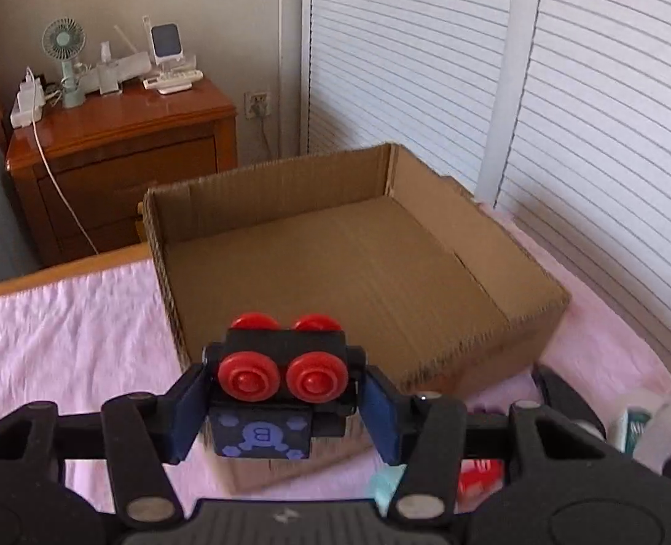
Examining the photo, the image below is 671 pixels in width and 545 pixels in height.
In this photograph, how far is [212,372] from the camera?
0.449ft

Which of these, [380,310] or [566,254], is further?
[566,254]

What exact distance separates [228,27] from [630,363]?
3.974 ft

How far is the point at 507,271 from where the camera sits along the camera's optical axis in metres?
0.342

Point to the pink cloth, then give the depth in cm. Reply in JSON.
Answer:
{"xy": [58, 339], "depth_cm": 32.0}

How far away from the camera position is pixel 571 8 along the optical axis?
47.6 centimetres

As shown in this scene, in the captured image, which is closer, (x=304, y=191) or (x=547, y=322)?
(x=547, y=322)

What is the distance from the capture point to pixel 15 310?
1.103ft

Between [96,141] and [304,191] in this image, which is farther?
[96,141]

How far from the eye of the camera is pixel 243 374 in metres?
0.128

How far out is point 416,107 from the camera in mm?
893

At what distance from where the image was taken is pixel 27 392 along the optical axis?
10.99 inches

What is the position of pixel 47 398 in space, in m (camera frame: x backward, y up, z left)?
(-0.279, -0.094, 0.208)

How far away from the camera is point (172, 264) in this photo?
1.235 ft

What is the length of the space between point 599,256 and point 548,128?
0.195 metres

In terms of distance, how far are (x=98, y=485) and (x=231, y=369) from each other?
0.192m

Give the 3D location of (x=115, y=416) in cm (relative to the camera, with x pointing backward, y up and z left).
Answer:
(-8.4, -3.0, 4.5)

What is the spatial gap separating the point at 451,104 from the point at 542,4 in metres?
0.301
